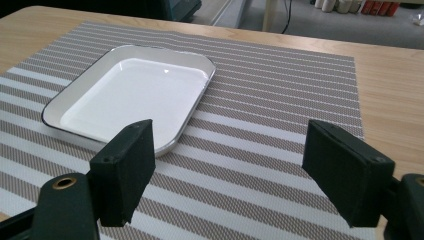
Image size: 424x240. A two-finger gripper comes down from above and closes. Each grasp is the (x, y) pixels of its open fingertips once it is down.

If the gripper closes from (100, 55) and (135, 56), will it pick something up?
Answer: No

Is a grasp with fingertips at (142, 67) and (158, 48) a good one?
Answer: Yes

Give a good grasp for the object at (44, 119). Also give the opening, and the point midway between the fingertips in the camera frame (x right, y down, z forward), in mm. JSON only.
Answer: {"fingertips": [[178, 102], [220, 114]], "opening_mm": 50, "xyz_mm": [-13, -12, 230]}

